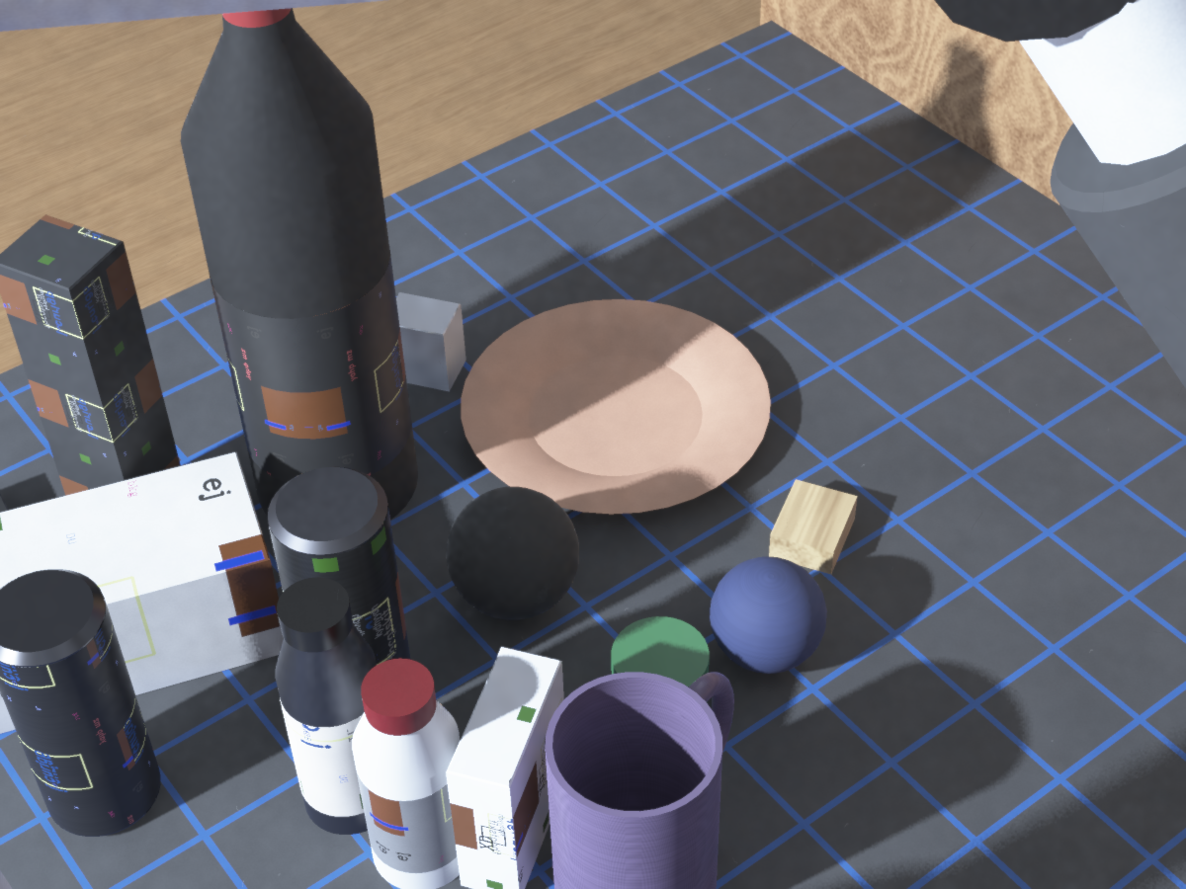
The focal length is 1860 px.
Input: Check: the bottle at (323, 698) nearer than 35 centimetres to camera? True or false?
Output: False
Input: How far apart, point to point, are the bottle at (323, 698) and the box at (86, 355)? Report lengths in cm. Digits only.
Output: 20.7
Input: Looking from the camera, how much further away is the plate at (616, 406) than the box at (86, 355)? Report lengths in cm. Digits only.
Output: 18.3
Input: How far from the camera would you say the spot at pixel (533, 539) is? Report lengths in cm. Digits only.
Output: 90.1
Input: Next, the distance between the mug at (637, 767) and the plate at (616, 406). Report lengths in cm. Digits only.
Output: 27.4
